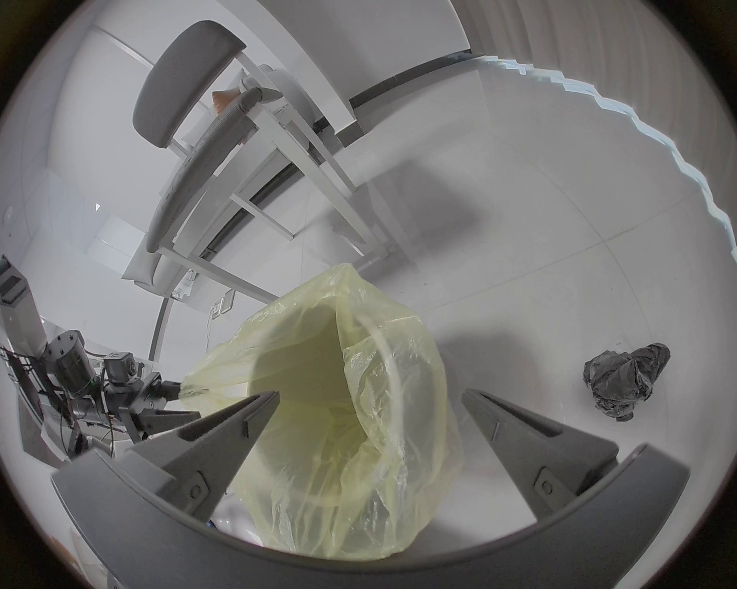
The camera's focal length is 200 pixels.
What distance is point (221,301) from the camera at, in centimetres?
I'd say 99.2 cm.
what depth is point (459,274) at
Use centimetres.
Maybe 39.4 cm.
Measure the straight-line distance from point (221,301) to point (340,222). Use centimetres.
About 86.8 cm apart.
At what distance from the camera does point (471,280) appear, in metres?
That's 0.376 m.
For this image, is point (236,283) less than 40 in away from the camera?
Yep.
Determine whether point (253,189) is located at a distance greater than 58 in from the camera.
Nope.
